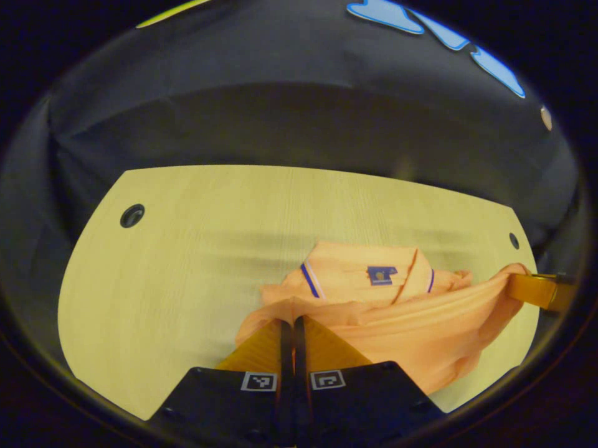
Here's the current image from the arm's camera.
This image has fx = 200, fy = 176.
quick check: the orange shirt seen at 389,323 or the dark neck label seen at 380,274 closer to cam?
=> The orange shirt is closest.
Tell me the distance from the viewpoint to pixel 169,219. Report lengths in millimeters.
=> Roughly 329 mm.
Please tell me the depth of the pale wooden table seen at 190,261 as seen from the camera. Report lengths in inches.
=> 11.0 in, roughly.
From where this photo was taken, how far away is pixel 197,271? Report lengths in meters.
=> Looks like 0.269 m.
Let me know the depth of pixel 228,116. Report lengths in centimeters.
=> 29.3 cm from the camera.
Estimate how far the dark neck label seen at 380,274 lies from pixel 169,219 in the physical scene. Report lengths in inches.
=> About 15.4 in apart.
